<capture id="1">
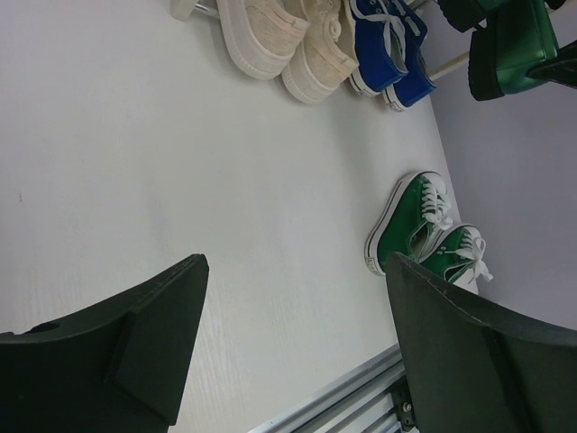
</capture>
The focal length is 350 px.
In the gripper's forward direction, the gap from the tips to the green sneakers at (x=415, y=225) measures 26.5 cm.
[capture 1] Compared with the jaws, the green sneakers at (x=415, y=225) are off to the right.
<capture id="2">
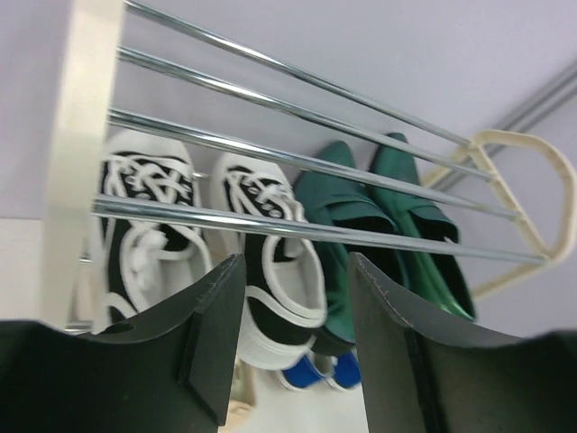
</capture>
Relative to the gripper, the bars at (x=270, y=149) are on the left.
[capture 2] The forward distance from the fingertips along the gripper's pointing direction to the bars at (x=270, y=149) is 10.2 cm.
